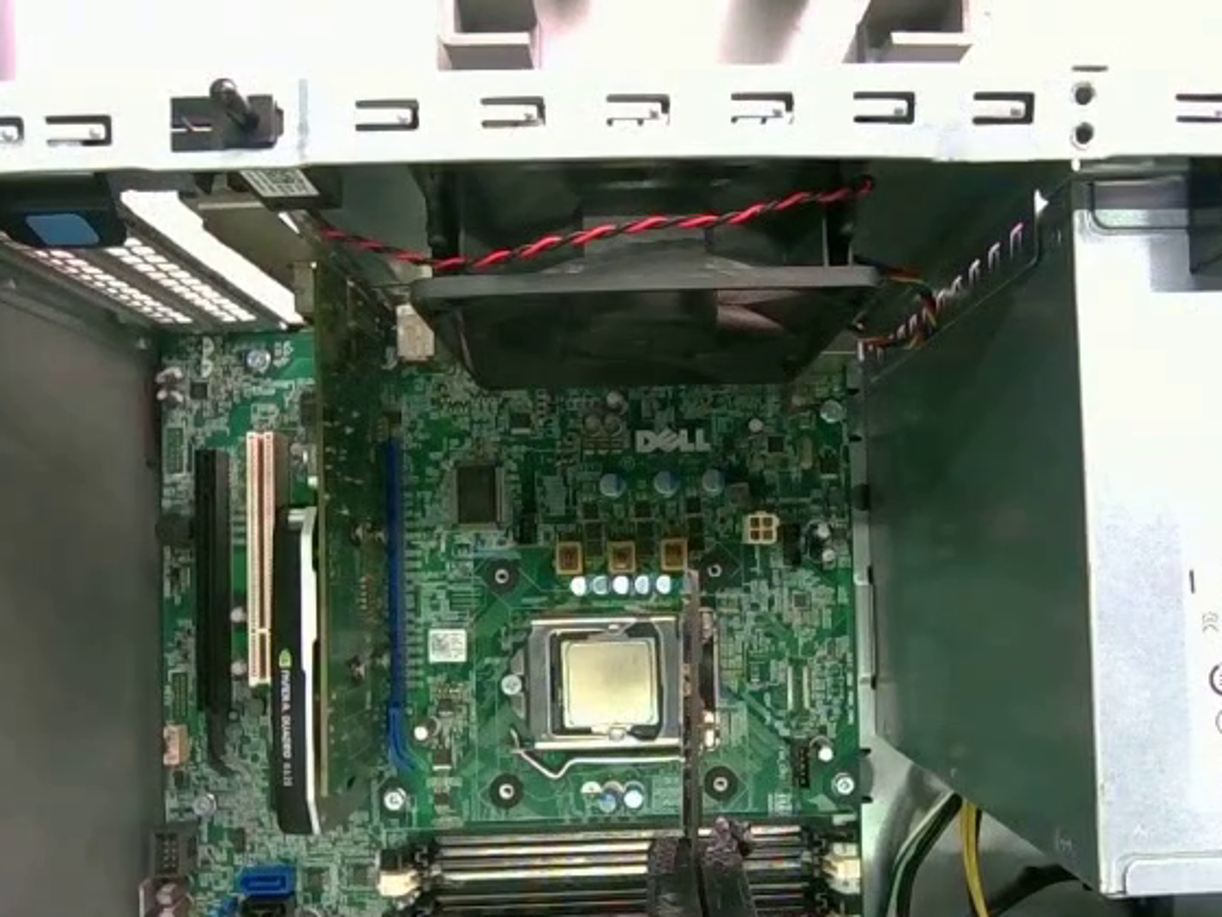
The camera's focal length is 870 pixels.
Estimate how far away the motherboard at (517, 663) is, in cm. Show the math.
Physical span ≈ 24.4 cm
Endpoints: (165, 653), (854, 673)
Apparent span = √((854 - 165)² + (673 - 653)²) = 689 px
Depth = focal length · physical span / apparent span = 870 · 24.4 / 689 = 30.8 cm
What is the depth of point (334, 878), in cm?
30.1
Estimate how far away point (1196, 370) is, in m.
0.17
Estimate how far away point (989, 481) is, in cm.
21.2
